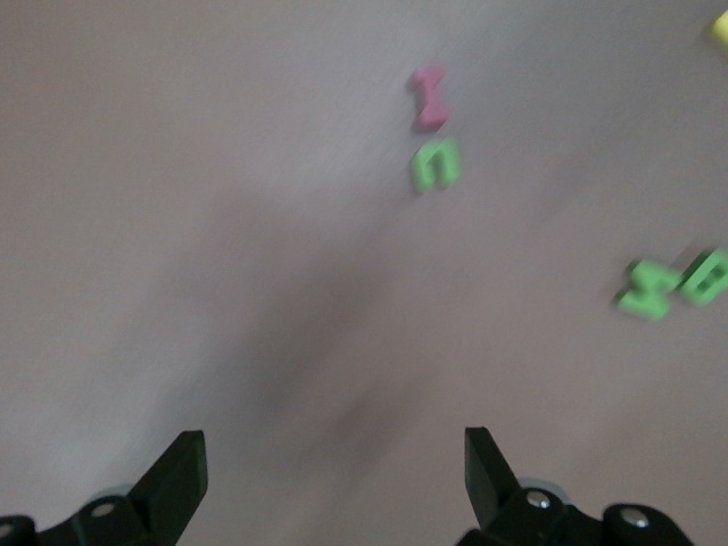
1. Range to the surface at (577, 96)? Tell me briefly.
Roughly 25.8 centimetres.
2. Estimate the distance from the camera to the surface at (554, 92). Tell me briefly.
The depth is 25.7 centimetres.
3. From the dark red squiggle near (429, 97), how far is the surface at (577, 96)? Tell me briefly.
My estimate is 9.0 centimetres.
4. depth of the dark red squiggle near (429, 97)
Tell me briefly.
24.7 centimetres, roughly.
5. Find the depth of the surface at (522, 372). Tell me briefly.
28.7 centimetres.
